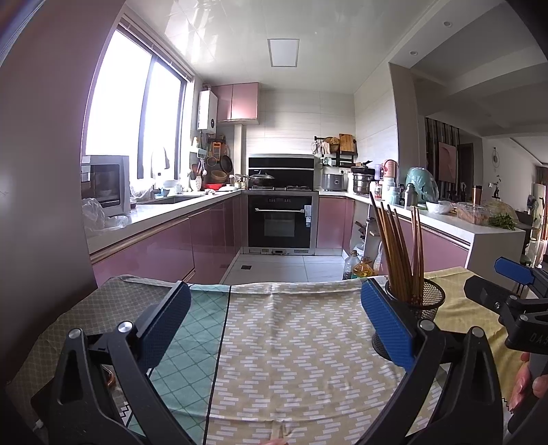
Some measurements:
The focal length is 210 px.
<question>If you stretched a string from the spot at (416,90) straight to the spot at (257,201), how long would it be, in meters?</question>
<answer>Roughly 2.69 m.</answer>
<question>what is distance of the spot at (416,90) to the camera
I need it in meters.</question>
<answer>Roughly 1.98 m.</answer>
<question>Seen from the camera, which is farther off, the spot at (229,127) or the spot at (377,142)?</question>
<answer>The spot at (229,127).</answer>
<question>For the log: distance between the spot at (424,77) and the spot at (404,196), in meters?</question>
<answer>Roughly 1.83 m.</answer>
